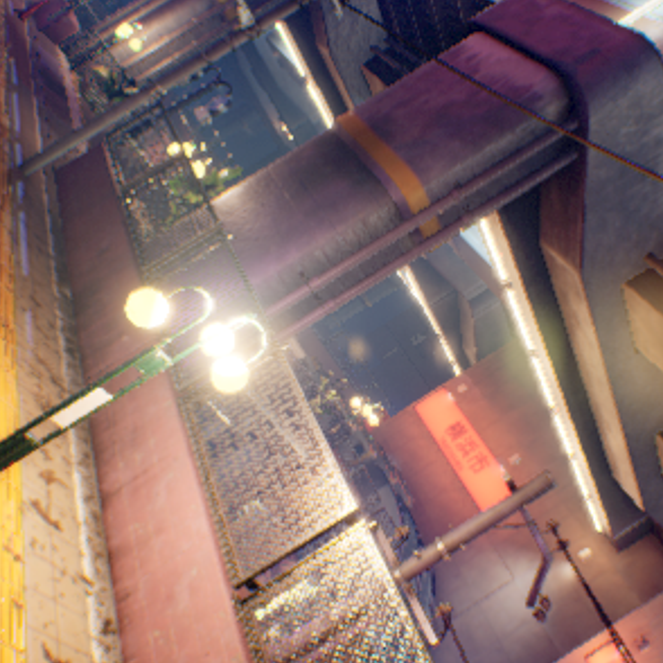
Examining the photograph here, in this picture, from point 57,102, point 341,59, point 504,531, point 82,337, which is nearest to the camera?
point 82,337

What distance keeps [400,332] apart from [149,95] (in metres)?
59.3

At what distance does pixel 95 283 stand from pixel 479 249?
16.4 meters

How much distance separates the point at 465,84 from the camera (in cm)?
1240

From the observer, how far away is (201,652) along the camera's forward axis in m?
5.57

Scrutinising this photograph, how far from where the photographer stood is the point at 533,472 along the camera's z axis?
2633cm

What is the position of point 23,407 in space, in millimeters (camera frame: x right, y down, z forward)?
(-2832, 716, 7021)

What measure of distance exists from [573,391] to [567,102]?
8.11 m

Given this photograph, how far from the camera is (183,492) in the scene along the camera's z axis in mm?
6763

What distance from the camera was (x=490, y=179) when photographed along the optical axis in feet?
37.4

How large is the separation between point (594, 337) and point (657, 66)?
17.6 feet

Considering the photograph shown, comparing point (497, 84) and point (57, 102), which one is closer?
point (497, 84)

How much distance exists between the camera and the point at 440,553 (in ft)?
24.7

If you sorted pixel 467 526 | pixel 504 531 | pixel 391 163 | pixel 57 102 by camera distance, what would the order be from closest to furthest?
pixel 467 526, pixel 391 163, pixel 57 102, pixel 504 531

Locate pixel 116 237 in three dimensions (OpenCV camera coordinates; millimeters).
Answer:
(-2995, -1317, 10616)

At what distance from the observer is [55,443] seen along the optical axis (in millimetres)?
7147

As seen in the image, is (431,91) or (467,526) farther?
(431,91)

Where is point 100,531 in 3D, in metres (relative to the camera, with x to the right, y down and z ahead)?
(-2.09, 1.84, 6.82)

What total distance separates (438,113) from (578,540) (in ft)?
56.8

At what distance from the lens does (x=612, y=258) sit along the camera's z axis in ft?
42.5

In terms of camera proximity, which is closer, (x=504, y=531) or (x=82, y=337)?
(x=82, y=337)

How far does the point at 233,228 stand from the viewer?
1269 cm

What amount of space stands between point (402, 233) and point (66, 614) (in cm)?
758
